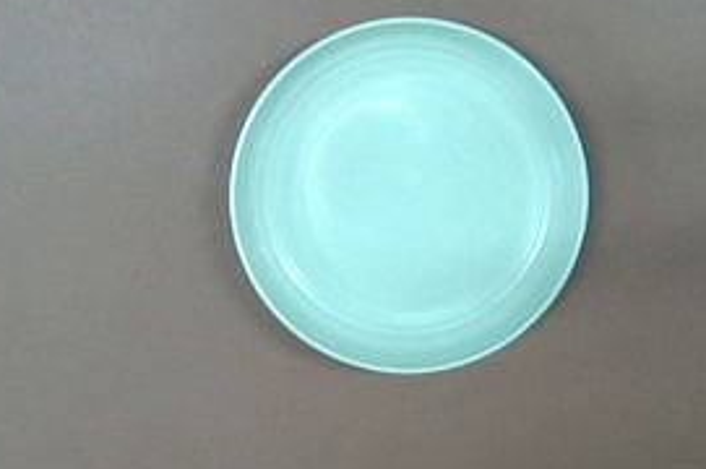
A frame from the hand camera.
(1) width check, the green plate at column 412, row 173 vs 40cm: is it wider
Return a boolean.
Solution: false
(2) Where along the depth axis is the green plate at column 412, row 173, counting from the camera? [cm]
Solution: 54
